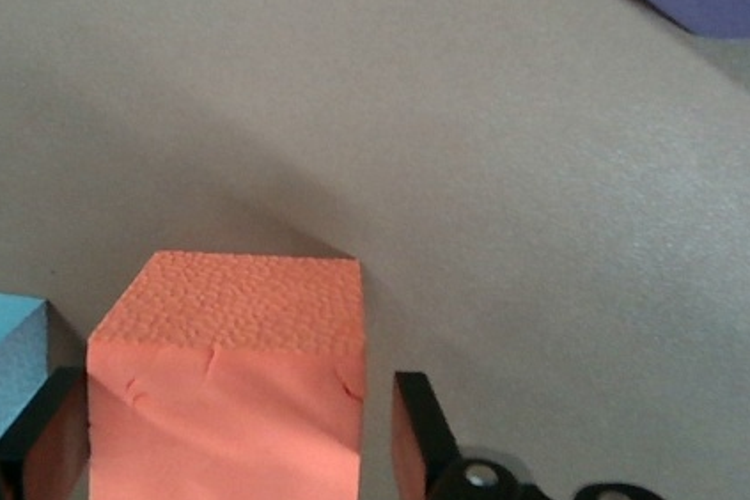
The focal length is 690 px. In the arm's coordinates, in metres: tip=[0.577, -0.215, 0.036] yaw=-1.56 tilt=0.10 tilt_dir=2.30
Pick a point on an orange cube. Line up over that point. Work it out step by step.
Orange cube: at (227, 332)
Spot straight below the gripper: (240, 420)
Offset right in the picture ≈ -0.001 m
Offset up in the picture ≈ 0.026 m
Picture right, in the arm's axes = (cos(yaw), sin(yaw)) = (cos(-1.56), sin(-1.56)) = (0.011, -1.000)
Picture up, in the arm's axes = (-sin(yaw), cos(yaw)) = (1.000, 0.011)
Move = offset right * picture right + offset up * picture up = -0.001 * (0.011, -1.000) + 0.026 * (1.000, 0.011) = (0.026, 0.001) m
Target = tip + move = (0.577, -0.215) + (0.026, 0.001) = (0.603, -0.214) m
Distance to move = sqrt(0.026^2 + 0.001^2) = 0.026 m
Lined up before the move (within 0.02 m)? 0.026 >= 0.02, so no
